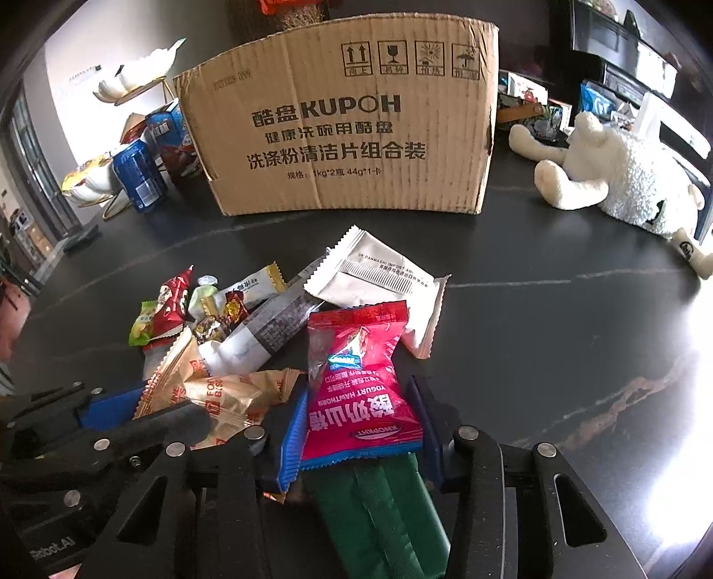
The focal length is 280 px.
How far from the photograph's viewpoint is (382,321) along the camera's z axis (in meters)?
0.118

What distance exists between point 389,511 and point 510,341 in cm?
10.4

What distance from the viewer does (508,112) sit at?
27.5cm

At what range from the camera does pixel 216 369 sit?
12.9 cm

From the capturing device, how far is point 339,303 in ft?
0.419

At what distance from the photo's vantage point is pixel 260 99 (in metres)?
0.136

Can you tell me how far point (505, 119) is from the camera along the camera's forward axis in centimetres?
28.4

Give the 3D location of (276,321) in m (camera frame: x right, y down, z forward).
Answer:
(-0.045, 0.008, 0.142)

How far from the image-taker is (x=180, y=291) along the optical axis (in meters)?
0.166

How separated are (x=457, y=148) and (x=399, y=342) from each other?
0.132 meters

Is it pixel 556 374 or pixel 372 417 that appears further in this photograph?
pixel 556 374

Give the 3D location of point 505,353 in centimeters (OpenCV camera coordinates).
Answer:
(7.6, 2.5, 12.9)

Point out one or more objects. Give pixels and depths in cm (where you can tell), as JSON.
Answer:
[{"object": "red yogurt hawthorn pack", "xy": [361, 379], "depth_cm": 9.6}, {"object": "white plush sheep", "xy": [624, 178]}, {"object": "green pack", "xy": [379, 512], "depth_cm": 8.4}, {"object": "white packet", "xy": [379, 272], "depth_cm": 13.3}]

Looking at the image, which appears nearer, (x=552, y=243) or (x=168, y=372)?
(x=168, y=372)

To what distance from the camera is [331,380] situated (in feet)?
0.317

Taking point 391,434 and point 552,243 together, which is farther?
point 552,243

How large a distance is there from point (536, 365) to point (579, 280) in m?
0.085

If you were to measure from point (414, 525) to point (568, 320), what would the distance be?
0.143 meters
